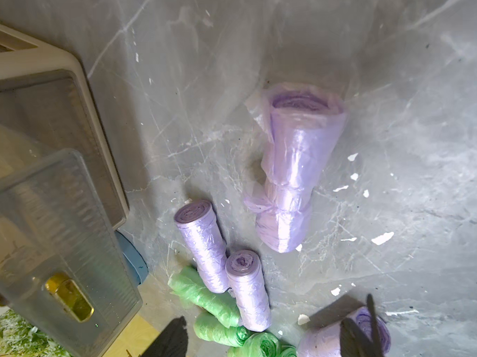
**If you crop this photo a little at a time from the top edge, which of the unwound green roll at (211,331) or the lilac roll at (195,218) gets cut off first?**
The lilac roll

**If I draw an arrow from the lilac roll at (195,218) to the gripper, does it point left or right?**
Right

**Zoomed in at the top of this image and scrolling down, which of the unwound green roll at (211,331) or the lilac roll at (195,218) comes into view first?**
The lilac roll

**First claim: the unwound green roll at (211,331) is nearer the camera than the lilac roll at (195,218). Second claim: the lilac roll at (195,218) is nearer the camera than the unwound green roll at (211,331). Which is true, the first claim or the second claim?**
The second claim

